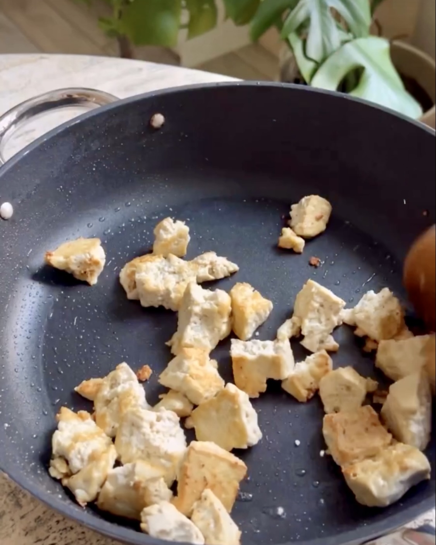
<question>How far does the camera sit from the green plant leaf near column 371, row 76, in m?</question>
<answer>0.835</answer>
